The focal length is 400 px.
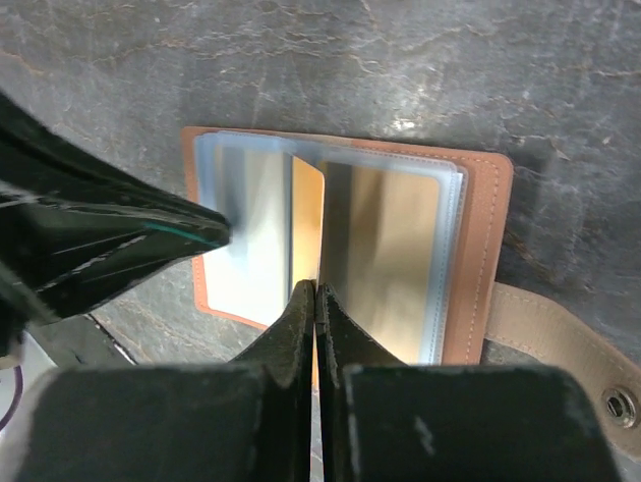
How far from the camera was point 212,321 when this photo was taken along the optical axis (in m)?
0.248

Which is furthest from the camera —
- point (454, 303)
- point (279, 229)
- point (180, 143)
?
point (180, 143)

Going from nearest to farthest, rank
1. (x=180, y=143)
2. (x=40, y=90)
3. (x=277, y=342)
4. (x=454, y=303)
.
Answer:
(x=277, y=342), (x=454, y=303), (x=180, y=143), (x=40, y=90)

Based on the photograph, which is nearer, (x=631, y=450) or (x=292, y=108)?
(x=631, y=450)

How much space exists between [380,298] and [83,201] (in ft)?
0.387

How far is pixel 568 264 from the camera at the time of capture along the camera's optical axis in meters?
0.129

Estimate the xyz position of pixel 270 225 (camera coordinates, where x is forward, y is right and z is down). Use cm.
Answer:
(19.0, -2.4, -0.7)

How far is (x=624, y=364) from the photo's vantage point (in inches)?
4.91

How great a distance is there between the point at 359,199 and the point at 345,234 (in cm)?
1.7

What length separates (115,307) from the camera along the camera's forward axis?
315mm

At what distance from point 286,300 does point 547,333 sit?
11.5 cm

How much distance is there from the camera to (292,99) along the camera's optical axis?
0.169 metres

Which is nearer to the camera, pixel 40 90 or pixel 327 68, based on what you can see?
pixel 327 68

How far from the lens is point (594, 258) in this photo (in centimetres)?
12.4

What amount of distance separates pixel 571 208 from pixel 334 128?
8.9 centimetres

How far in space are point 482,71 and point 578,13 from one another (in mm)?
27

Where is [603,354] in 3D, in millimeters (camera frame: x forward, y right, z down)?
(127, 91, 36)

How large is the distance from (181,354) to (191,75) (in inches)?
7.26

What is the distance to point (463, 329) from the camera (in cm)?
15.2

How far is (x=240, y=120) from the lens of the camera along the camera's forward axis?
188 millimetres

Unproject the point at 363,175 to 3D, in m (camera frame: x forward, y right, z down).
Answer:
(0.154, 0.017, -0.025)

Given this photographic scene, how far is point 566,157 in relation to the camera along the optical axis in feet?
0.396
